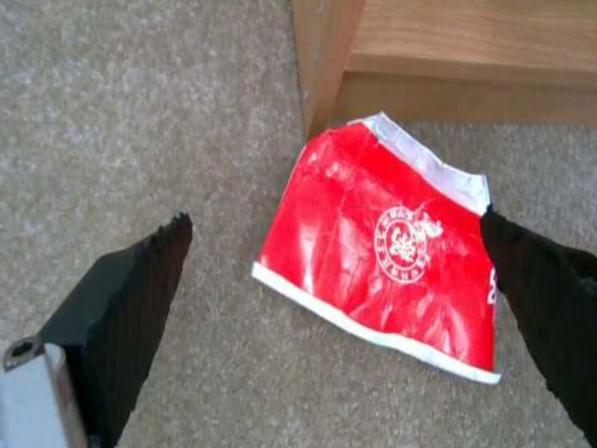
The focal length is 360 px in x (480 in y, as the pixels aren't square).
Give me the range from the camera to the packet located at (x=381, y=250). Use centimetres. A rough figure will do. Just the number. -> 22
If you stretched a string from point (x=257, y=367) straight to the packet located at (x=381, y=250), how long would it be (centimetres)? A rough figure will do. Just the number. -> 9
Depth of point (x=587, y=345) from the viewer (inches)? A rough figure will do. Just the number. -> 3
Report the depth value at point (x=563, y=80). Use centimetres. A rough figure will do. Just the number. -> 24
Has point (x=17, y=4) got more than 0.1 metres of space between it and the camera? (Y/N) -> Y
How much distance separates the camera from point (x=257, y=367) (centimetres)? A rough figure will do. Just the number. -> 22
